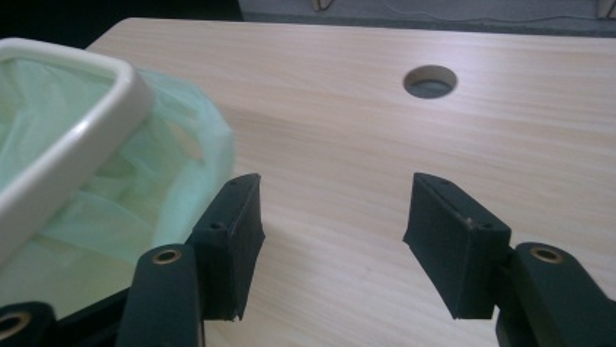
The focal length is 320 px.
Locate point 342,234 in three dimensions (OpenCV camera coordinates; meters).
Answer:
(0.026, 0.046, 0.239)

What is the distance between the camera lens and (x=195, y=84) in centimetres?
39.7

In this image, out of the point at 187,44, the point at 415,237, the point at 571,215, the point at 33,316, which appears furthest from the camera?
the point at 187,44

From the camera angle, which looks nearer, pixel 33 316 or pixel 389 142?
pixel 33 316

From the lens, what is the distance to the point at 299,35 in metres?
0.41

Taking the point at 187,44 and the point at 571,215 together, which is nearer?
the point at 571,215

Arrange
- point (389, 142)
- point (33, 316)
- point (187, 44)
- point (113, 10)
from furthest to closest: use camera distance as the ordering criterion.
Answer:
point (113, 10), point (187, 44), point (389, 142), point (33, 316)

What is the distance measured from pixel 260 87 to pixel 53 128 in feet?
0.69

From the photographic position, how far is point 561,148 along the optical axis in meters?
0.24

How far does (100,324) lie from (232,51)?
1.355 feet

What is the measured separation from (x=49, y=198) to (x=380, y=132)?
0.782 ft

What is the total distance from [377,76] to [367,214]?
160 millimetres

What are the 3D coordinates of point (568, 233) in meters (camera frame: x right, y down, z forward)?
(0.168, 0.039, 0.205)

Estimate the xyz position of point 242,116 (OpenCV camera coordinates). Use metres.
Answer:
(-0.070, -0.061, 0.341)

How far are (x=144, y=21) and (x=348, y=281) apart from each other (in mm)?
559

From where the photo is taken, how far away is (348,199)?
254 mm

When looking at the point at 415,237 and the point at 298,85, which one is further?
the point at 298,85

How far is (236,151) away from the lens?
313 mm

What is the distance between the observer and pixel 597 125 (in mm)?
245

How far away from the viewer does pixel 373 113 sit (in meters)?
0.30

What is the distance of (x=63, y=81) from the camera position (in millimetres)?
187

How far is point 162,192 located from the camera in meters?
0.16
